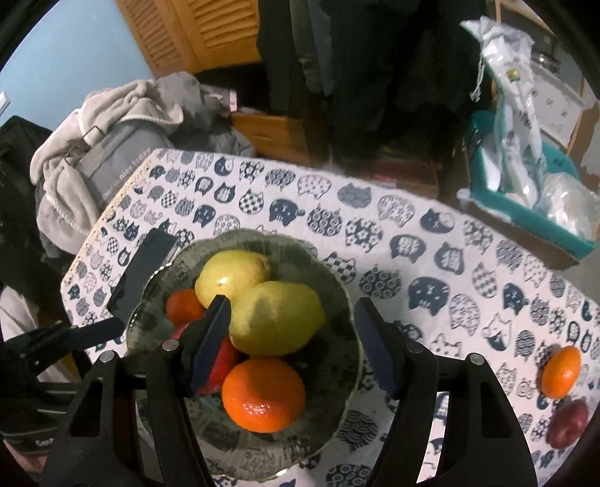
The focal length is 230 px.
How far back from the lens is the pear near (277,318) (cm)?
16.4 cm
Let me check the distance from the spot at pixel (162,151) to the grey-green patterned plate near (337,299). In cm, please.
45.9 cm
What's the depth of the grey-green patterned plate near (337,299) in this frame (cm)?
18.9 cm
Next, the distance between the spot at pixel (190,296) and the spot at pixel (237,359). In cm, please.
8.4 cm
Please tell me the depth of the spot at pixel (363,319) as seen from the camera. In cm, please.
9.4 cm
Please verify whether the lens is less than 25 cm from the spot at pixel (162,151).
no
Ranking the spot at pixel (237,359) and the spot at pixel (164,243) by distance from the camera, which comes out farther?
the spot at pixel (164,243)
